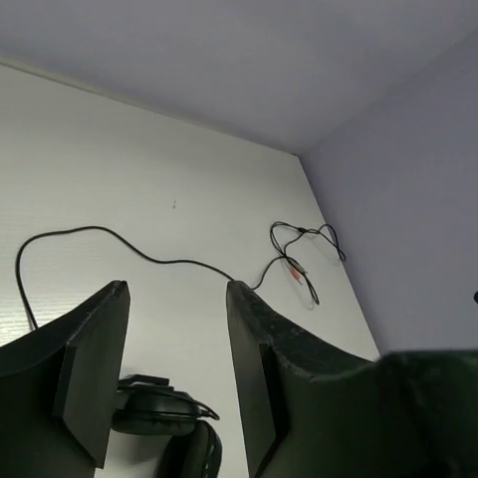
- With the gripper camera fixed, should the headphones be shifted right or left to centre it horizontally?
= right
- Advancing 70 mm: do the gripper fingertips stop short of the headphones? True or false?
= False
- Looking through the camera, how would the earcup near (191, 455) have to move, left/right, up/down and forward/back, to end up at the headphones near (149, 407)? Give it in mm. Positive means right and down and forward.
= -40, -49, -6
